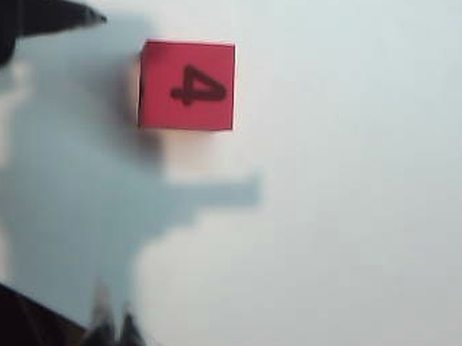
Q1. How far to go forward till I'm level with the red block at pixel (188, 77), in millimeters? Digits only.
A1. 233

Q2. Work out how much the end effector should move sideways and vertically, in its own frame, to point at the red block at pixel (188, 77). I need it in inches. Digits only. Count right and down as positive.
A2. (+0.5, +3.6)

